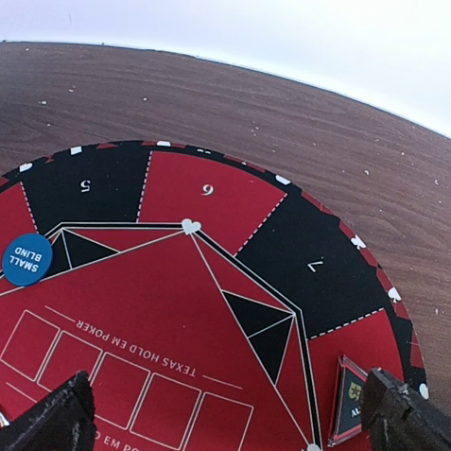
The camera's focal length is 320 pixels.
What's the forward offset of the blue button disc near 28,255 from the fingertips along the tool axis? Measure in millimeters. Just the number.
138
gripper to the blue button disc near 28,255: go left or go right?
left
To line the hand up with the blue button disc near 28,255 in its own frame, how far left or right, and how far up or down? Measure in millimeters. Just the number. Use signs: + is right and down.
[-165, 29]
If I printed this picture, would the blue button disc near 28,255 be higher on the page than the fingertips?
yes
